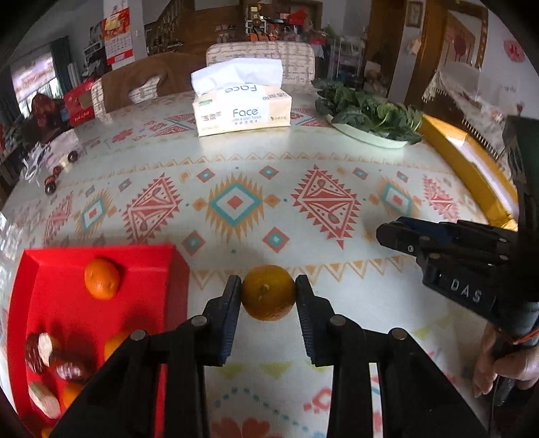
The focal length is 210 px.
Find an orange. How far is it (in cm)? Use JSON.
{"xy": [268, 292], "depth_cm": 10.5}
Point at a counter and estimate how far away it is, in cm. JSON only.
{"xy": [235, 161], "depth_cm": 23.5}
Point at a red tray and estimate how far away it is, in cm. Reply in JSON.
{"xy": [100, 255], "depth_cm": 12.6}
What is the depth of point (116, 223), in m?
0.178
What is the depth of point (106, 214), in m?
0.185
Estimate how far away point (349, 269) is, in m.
0.157
